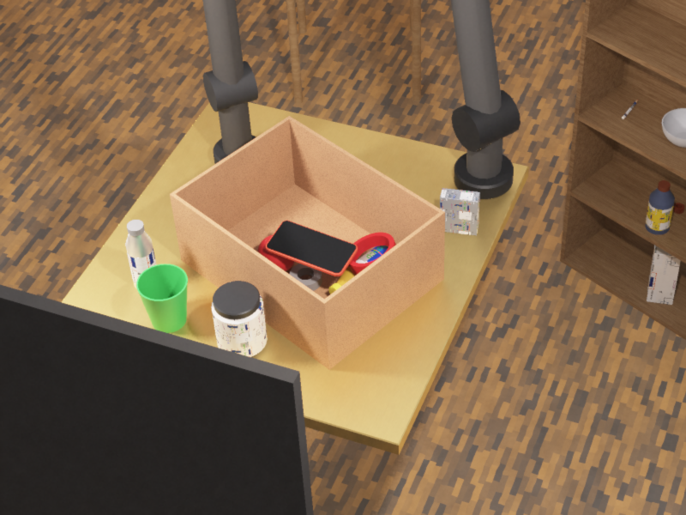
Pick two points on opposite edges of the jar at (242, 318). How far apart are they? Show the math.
Actual size ≈ 8.7 cm
Edges: (213, 322), (263, 316)
Size in pixels = sqrt((263 - 213)^2 + (322 - 316)^2) = 50 px
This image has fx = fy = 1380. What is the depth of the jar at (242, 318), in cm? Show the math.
Distance = focal length * actual size / size in pixels = 1380 * 8.7 / 50 = 240.1 cm
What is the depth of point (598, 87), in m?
3.523
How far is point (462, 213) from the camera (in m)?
2.609
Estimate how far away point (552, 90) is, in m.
4.443
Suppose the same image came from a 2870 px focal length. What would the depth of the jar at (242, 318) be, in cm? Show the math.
Distance = focal length * actual size / size in pixels = 2870 * 8.7 / 50 = 499.4 cm
